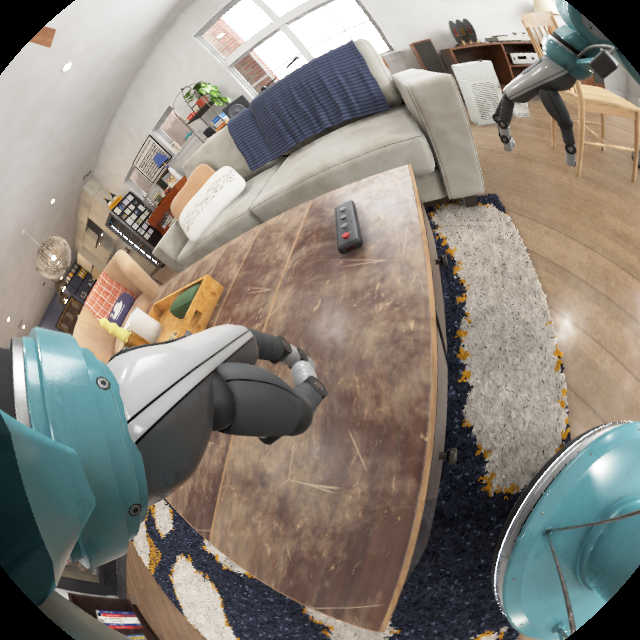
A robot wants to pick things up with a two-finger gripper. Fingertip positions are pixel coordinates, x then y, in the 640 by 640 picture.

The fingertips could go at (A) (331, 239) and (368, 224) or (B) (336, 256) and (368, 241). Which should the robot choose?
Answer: A

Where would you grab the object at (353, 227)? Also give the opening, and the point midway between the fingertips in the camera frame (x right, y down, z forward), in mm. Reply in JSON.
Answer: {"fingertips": [[334, 232], [364, 218]], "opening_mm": 65, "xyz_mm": [56, -182, 442]}

